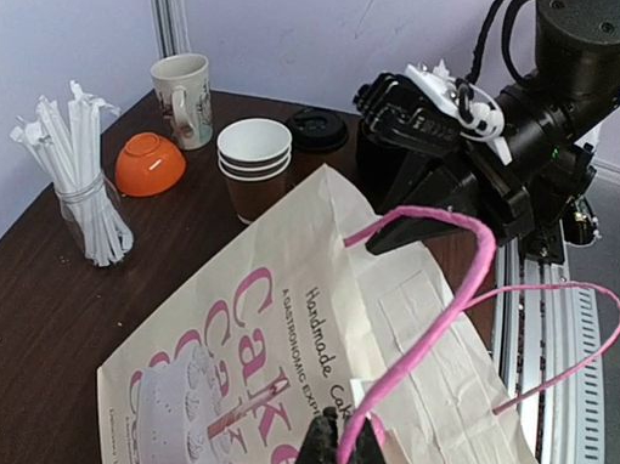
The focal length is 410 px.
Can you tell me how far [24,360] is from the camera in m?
0.39

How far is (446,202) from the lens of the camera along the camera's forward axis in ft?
0.75

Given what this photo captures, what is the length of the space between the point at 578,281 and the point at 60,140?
25.81 inches

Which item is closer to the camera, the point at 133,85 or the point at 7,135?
the point at 7,135

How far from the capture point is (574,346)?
0.41 meters

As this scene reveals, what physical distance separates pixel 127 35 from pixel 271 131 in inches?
18.14

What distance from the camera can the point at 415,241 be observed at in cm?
27.0

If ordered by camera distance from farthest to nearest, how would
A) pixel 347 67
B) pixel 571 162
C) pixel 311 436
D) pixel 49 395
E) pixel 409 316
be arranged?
pixel 347 67 > pixel 571 162 > pixel 49 395 > pixel 409 316 > pixel 311 436

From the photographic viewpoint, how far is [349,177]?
0.60 m

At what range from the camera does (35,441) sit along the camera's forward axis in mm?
328

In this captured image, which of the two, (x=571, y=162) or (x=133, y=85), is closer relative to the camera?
(x=571, y=162)

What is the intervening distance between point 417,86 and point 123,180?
0.52m

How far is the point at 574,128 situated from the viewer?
0.690 feet

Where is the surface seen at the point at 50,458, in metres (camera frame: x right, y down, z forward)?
(-0.269, 0.231, 0.319)

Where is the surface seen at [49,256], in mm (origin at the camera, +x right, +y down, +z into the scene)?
(-366, 36, 495)

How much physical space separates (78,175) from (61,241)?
7.00 inches

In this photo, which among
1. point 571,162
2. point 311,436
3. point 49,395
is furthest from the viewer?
point 571,162

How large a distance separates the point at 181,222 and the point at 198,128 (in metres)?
0.17

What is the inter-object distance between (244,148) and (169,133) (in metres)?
0.24

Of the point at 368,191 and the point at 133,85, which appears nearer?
the point at 368,191

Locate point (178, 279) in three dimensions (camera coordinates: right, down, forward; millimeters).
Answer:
(-160, 58, 478)

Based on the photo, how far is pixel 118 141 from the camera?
0.67 metres

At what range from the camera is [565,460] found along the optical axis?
317mm
